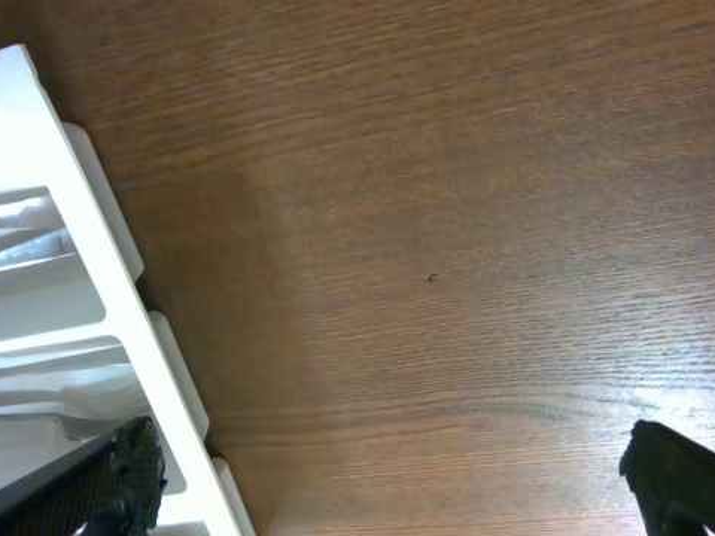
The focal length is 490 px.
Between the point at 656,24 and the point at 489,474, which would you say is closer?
the point at 656,24

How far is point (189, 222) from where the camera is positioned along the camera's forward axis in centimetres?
26.4

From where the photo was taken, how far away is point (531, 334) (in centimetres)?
25.1

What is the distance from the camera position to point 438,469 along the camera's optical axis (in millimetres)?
292

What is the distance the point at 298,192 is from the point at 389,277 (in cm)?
6.4

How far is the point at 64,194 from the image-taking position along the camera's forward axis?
20.8 centimetres

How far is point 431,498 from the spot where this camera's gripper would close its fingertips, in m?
0.236

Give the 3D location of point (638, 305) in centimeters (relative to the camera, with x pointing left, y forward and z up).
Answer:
(-14.3, 23.5, -1.9)

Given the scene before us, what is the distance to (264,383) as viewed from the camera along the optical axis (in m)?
0.291

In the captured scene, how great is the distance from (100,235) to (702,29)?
0.269m

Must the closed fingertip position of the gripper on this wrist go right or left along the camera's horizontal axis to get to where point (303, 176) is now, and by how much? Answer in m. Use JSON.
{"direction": "left", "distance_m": 0.034}

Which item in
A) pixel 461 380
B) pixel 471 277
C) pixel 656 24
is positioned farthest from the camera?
pixel 461 380

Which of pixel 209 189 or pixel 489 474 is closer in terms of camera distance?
pixel 209 189

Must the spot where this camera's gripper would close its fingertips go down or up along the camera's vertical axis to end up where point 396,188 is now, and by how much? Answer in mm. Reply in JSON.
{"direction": "up", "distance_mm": 74}

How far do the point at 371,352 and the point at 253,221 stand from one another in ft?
0.314

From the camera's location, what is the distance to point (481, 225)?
0.774 feet

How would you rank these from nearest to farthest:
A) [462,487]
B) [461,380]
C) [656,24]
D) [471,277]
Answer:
[656,24] < [471,277] < [461,380] < [462,487]

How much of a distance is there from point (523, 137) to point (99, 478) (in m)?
0.205

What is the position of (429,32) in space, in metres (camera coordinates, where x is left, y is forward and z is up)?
(-0.032, 0.211, 0.104)

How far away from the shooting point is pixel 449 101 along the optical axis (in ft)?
0.719

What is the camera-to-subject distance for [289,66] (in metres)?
0.227

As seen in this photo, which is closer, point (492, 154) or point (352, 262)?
point (492, 154)

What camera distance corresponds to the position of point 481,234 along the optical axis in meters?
0.237

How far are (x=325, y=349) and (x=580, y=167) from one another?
0.164 metres

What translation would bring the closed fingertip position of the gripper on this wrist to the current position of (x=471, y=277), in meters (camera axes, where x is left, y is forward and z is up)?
(-0.052, 0.151, 0.029)

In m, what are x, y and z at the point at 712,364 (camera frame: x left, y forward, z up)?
(-0.187, 0.239, -0.051)

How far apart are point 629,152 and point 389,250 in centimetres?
12.2
